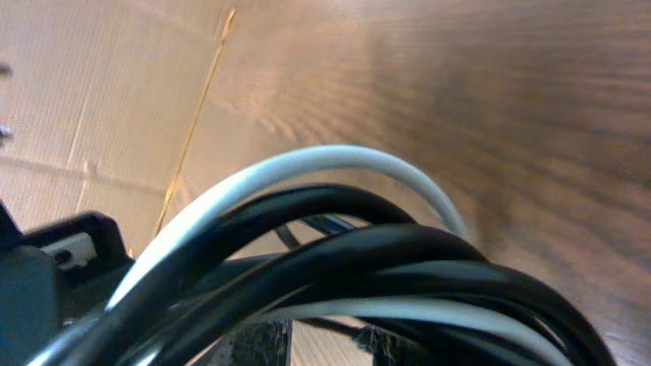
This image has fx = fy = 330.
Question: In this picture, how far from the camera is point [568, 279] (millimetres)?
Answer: About 144 millimetres from the camera.

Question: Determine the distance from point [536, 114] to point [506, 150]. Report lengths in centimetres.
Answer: 2.3 centimetres or so.

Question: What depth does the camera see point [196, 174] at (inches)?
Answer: It's 26.5 inches away.

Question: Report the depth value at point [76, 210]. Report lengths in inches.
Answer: It's roughly 29.1 inches from the lens.

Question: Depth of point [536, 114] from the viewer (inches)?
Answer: About 6.7 inches.

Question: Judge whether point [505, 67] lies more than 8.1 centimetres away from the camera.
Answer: Yes

